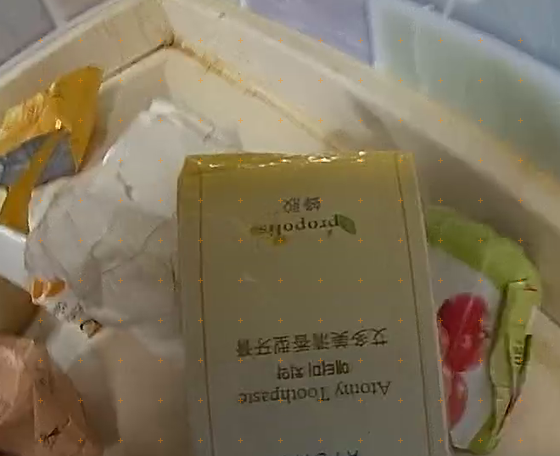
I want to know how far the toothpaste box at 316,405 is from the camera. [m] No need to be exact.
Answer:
0.09 m
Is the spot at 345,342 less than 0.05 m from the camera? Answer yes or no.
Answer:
no
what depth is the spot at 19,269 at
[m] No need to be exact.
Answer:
0.20 m
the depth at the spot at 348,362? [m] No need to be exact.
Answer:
0.09 m
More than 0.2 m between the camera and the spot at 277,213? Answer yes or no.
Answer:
no
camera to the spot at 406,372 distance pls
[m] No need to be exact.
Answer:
0.09 m
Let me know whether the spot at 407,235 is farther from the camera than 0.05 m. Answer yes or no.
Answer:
yes
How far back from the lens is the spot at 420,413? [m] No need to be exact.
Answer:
0.09 m
